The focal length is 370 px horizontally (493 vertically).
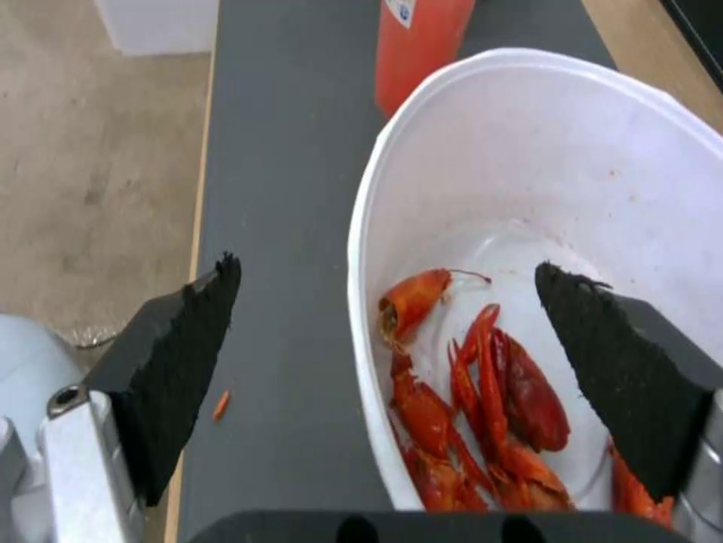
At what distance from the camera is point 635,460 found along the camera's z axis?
87 millimetres

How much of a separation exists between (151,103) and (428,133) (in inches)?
52.83

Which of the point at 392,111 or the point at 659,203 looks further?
the point at 392,111

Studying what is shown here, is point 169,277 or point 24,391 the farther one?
point 169,277

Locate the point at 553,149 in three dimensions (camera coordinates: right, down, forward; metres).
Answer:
(0.123, -0.058, 0.233)

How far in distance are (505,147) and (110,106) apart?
1413 millimetres

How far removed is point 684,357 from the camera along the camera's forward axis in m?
0.077

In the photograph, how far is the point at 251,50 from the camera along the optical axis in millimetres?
322

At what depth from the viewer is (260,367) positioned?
0.216 metres

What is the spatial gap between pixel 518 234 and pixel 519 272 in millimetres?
24

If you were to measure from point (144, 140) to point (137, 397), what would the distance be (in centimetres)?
134.1

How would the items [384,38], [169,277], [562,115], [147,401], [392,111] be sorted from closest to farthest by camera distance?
[147,401] < [562,115] < [384,38] < [392,111] < [169,277]

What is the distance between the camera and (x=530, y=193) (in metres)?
0.253

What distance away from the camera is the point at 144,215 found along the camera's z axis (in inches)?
42.54

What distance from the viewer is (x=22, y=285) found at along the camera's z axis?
964mm

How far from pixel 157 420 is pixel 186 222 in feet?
3.686

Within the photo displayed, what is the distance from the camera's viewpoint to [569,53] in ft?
1.224

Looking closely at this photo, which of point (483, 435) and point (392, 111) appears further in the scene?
point (392, 111)

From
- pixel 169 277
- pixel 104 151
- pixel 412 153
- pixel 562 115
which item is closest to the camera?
pixel 412 153

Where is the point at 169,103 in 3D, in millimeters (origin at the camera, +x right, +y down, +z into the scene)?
(-665, -428, 1254)

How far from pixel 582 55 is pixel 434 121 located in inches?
10.78

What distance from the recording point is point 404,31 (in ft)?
0.812

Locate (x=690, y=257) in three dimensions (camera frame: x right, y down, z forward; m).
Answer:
(0.192, -0.005, 0.211)
